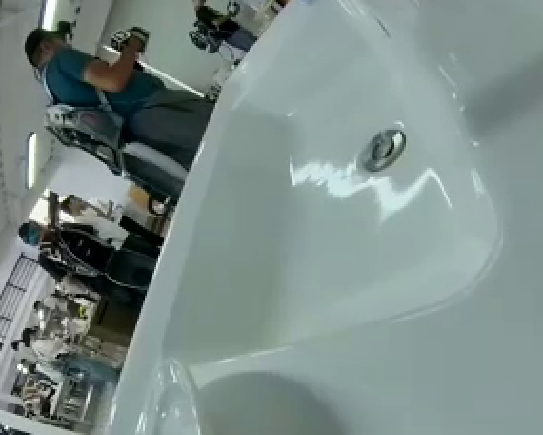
Prompt: Seen from the camera, which is farther off, the spot at (387, 81) or the spot at (406, 298)?
a: the spot at (387, 81) b: the spot at (406, 298)
Response: a

Prompt: what's the gap in depth from the spot at (427, 273) to the spot at (286, 208)
a: 9.9 centimetres b: 23.6 centimetres c: 15.3 centimetres
Response: b

Prompt: Quick one: depth of the spot at (322, 313)?
a: 7.1 centimetres b: 3.3 centimetres c: 15.4 centimetres d: 33.3 centimetres
Response: d

Prompt: How far into the scene is the spot at (406, 266), counting from the camera?
a: 28.8 centimetres b: 19.3 centimetres
Response: a

